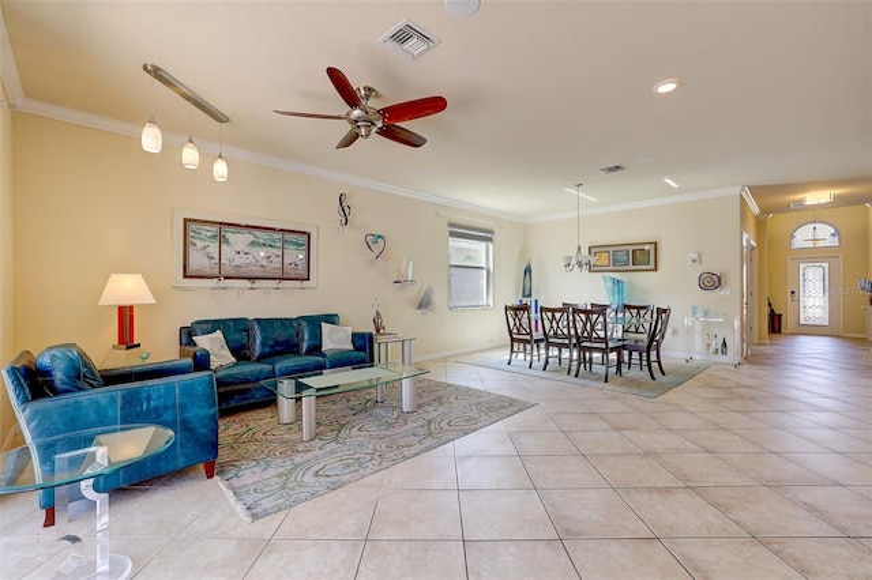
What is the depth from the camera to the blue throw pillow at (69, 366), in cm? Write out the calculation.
Opposite edges: (36, 369), (97, 369)
Physical span across the line of sight ≈ 33.8 cm
Span in the image = 97 − 36 = 61 px
Focal length ≈ 380 px
Distance = focal length × physical span ÷ span in the image = 380 × 33.8 ÷ 61 = 210.6 cm
